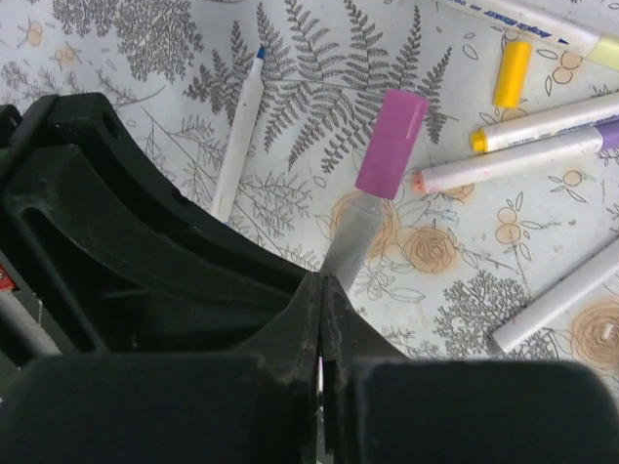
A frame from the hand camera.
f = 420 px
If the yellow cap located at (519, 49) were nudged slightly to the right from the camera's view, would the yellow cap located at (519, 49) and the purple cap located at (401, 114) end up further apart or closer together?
further apart
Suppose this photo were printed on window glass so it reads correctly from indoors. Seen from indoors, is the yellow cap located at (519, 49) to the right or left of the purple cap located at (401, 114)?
right
